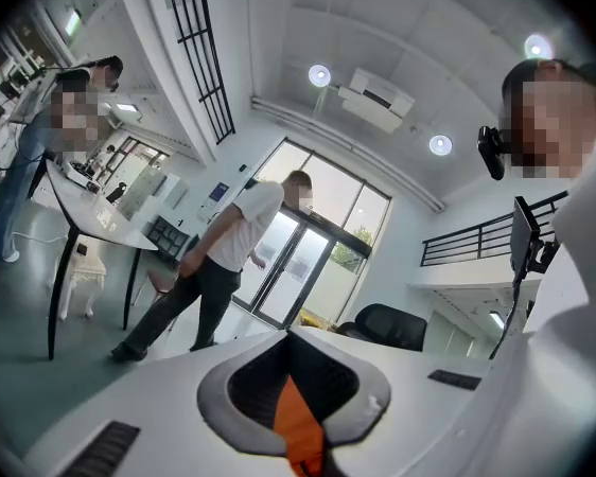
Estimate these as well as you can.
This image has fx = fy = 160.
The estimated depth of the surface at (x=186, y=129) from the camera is 2.419 m.
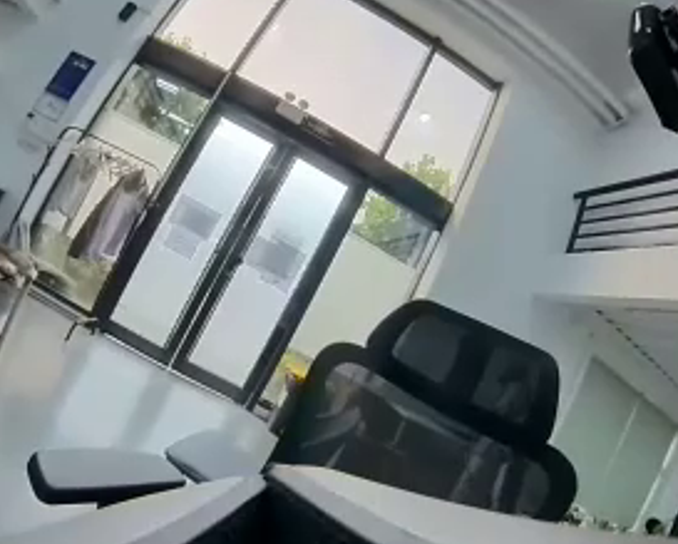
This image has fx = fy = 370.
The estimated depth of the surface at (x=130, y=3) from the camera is 2.802 m.
